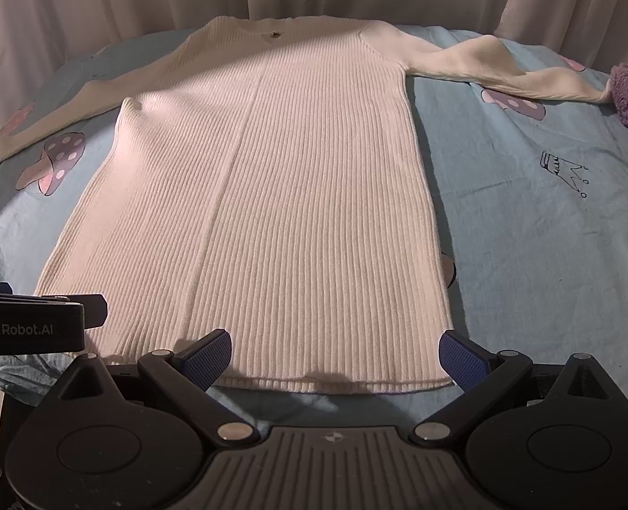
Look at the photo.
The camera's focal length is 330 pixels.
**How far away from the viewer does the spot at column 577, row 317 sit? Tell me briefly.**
5.8 inches.

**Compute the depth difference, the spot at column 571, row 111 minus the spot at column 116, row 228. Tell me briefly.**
The gap is 1.9 inches.

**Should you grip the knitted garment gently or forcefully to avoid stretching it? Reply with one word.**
Gently

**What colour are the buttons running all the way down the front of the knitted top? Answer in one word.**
Buttonless

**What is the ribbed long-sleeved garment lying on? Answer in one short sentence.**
It is lying on a light blue sheet with a mushroom print.

